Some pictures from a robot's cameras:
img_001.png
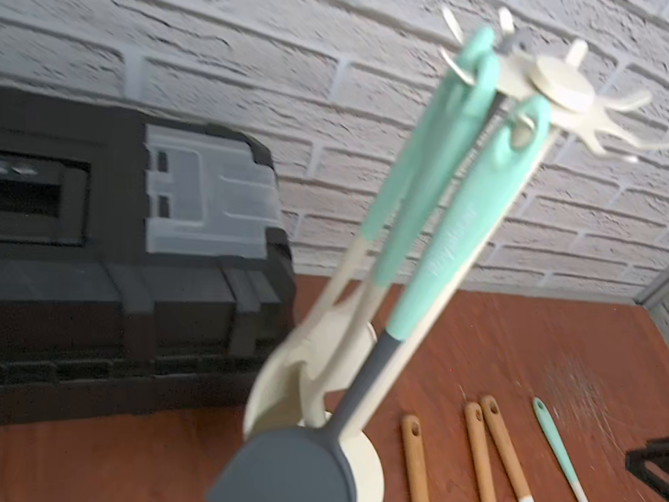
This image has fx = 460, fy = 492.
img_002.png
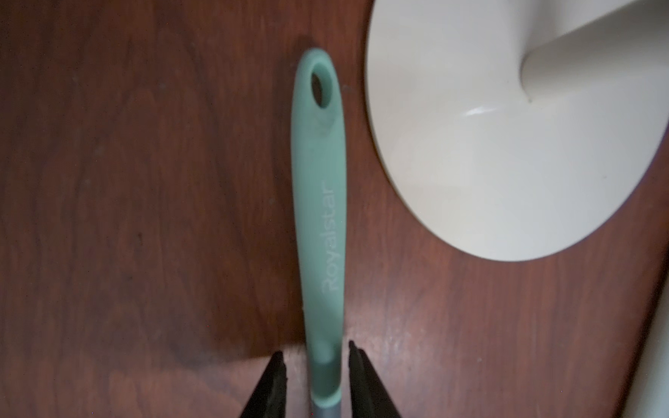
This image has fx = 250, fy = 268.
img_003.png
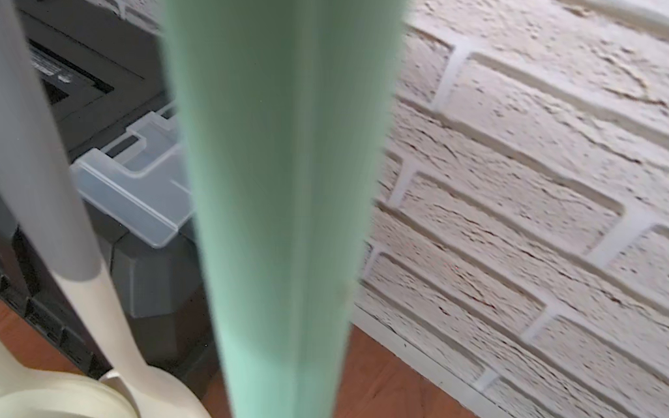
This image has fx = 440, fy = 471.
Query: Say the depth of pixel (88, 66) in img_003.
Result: Approx. 288 millimetres
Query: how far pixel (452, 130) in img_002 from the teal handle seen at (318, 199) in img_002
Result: Approx. 60 millimetres
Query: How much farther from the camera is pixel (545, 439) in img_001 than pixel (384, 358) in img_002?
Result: 430 millimetres
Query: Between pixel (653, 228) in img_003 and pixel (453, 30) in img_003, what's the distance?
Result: Approx. 142 millimetres
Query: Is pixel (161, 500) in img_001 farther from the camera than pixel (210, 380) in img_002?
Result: Yes
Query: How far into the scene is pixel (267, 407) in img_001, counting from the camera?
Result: Approx. 324 millimetres
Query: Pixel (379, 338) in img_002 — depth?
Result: Approx. 113 millimetres
